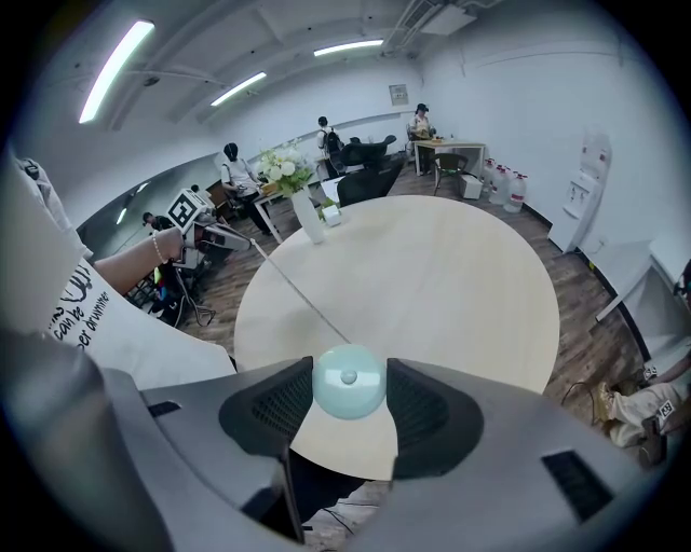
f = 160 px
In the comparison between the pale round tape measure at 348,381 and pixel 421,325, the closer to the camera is the pale round tape measure at 348,381.
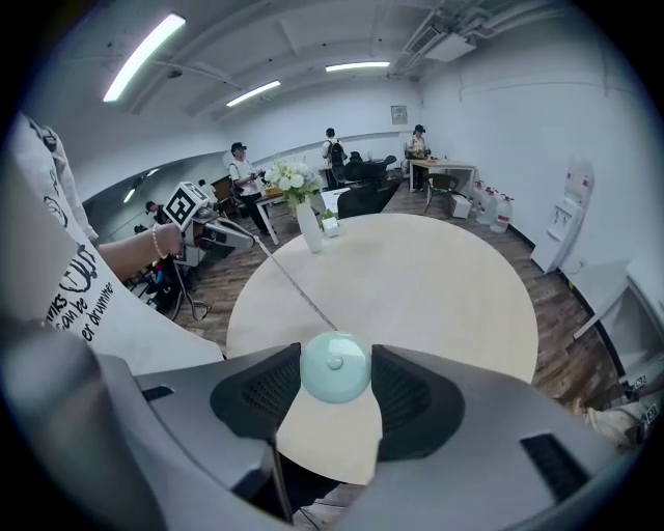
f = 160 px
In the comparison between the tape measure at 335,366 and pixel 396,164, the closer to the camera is the tape measure at 335,366.
